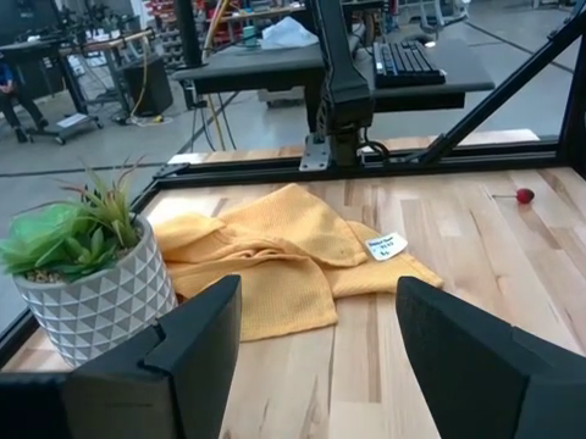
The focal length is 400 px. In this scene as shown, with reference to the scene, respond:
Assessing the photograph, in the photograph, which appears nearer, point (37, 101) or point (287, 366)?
point (287, 366)

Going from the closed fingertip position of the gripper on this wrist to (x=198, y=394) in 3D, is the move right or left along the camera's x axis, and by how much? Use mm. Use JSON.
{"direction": "left", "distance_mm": 25}

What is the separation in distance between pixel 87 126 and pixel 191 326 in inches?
190.16

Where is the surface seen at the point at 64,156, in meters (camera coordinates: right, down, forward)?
(-2.106, -0.578, 3.571)

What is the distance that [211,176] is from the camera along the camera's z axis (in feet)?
2.484

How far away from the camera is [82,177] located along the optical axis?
3.074 meters

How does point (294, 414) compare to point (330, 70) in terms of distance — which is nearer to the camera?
point (294, 414)

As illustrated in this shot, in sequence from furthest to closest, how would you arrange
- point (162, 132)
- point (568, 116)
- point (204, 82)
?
point (162, 132) → point (204, 82) → point (568, 116)

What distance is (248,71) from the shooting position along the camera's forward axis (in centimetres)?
95.8

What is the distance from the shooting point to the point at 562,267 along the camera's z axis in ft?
1.465

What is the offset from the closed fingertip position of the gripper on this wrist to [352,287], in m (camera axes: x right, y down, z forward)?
(0.059, 0.056, 0.338)

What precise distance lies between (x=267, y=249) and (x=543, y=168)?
47.6cm

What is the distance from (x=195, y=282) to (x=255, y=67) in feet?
2.186

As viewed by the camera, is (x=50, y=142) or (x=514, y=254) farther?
(x=50, y=142)

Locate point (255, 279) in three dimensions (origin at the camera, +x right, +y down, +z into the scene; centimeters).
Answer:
(-4.3, 6.9, 45.2)

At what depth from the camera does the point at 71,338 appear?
35.7 centimetres

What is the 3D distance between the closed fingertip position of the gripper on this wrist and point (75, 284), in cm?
29.4

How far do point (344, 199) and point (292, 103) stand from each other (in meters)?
3.515

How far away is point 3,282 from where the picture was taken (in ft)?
6.480

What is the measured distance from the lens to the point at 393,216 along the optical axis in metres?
0.580

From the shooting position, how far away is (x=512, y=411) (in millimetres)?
61

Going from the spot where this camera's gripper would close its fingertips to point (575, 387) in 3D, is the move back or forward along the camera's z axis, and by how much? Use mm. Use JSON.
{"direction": "back", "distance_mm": 59}

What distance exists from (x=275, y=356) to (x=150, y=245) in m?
0.165

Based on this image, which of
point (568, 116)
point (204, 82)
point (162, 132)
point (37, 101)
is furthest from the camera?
point (37, 101)

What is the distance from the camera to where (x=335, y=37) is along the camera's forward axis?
0.619 meters

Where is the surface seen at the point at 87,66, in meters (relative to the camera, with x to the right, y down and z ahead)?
(-2.361, -1.756, 4.463)

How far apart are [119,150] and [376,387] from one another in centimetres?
363.4
